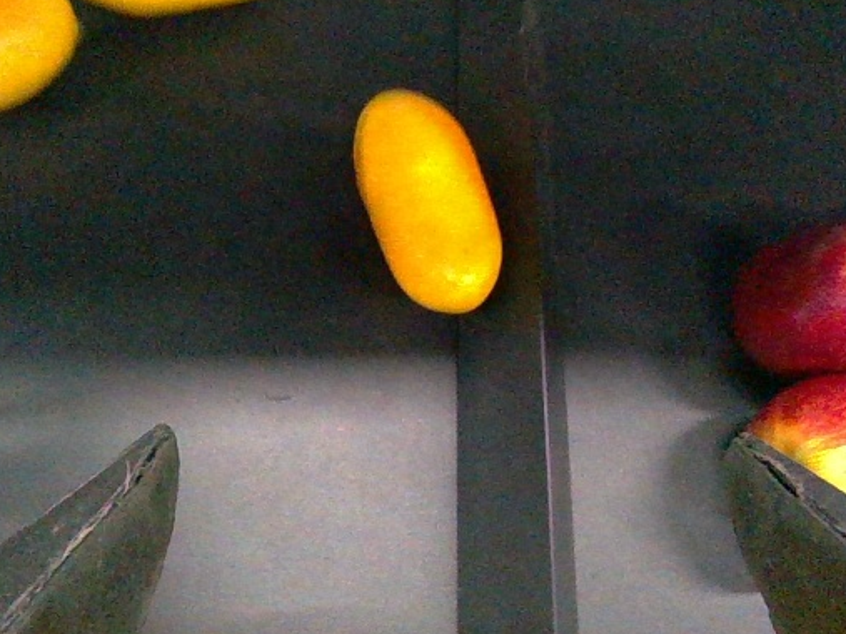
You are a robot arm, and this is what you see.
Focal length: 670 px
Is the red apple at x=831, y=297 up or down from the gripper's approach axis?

down

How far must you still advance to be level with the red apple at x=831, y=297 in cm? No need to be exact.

17

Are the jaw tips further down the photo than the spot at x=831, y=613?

no

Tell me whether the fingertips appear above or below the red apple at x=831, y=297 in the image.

below

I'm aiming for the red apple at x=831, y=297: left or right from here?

right

